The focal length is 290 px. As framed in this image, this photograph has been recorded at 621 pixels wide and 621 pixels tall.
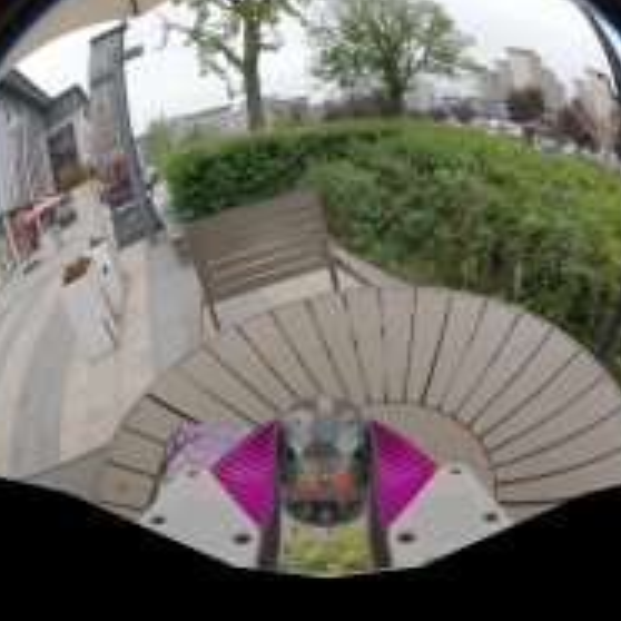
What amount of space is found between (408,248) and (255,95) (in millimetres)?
4139

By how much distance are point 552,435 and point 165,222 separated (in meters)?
4.406

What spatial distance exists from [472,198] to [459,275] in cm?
54.7

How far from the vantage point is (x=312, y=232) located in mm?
1054

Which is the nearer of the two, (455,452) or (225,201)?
(455,452)

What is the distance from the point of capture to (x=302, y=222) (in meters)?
1.043

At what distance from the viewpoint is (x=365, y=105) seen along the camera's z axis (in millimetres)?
5200

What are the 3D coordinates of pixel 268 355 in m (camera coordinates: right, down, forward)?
(-0.071, 0.076, 0.489)

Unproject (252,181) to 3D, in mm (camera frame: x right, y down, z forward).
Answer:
(-708, -1519, 3187)

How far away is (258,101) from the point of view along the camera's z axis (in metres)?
4.090

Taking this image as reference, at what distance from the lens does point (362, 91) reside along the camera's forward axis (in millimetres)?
5048

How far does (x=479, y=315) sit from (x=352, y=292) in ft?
0.861

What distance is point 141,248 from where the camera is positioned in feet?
13.134

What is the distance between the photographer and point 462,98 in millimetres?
4500

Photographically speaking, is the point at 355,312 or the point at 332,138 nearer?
the point at 355,312

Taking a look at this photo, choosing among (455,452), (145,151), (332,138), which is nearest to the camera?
(455,452)

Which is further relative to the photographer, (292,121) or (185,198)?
(292,121)

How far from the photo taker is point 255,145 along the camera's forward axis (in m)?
3.050

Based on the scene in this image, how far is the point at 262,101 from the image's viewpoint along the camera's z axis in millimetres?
4125

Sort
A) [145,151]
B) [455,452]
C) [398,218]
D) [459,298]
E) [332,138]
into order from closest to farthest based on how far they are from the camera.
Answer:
[455,452] → [459,298] → [398,218] → [332,138] → [145,151]

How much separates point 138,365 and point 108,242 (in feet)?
6.642

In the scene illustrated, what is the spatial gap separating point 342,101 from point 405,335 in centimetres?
645.8

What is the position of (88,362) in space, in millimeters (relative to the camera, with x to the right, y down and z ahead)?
(-1838, 415, 1840)
